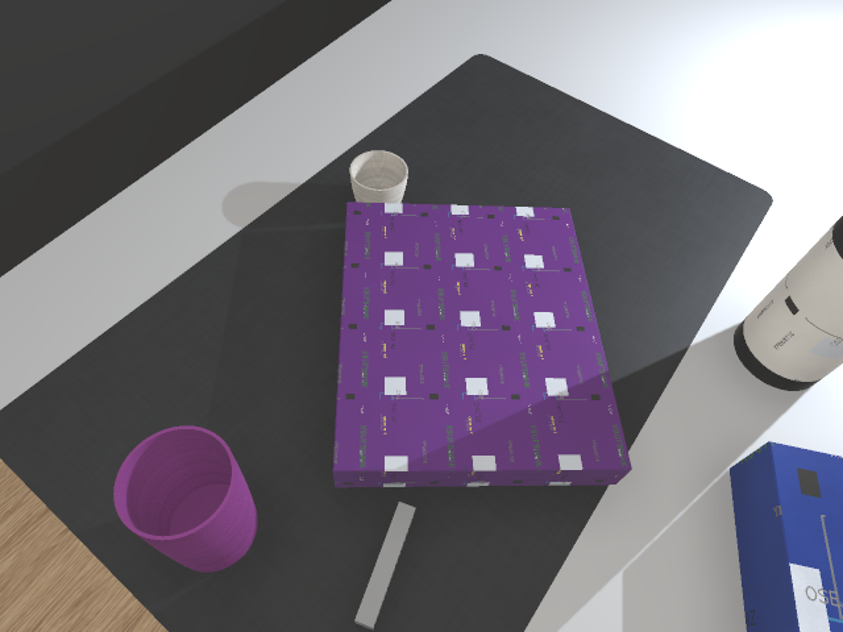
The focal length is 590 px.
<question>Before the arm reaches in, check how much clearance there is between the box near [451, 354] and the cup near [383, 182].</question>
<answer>0.7 centimetres.</answer>
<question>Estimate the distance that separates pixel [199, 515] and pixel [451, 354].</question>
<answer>18.5 centimetres.</answer>
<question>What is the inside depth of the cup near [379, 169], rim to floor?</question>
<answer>3.5 centimetres.</answer>
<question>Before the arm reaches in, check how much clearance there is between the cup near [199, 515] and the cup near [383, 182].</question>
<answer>24.1 centimetres.</answer>
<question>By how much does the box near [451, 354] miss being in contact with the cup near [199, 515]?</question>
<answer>4.8 centimetres.</answer>
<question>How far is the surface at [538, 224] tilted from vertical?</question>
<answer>90°.</answer>
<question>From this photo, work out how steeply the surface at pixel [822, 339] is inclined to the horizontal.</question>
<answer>90°.</answer>
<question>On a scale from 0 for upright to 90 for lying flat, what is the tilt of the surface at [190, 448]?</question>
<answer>1°.</answer>
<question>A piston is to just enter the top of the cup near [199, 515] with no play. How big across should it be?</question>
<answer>5.3 centimetres.</answer>
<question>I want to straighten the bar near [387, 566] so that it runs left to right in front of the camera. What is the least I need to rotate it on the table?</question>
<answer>71°.</answer>
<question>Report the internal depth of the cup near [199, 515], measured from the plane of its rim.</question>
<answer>8.0 centimetres.</answer>
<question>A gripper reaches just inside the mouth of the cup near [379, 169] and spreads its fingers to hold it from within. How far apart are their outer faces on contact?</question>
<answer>4.6 centimetres.</answer>
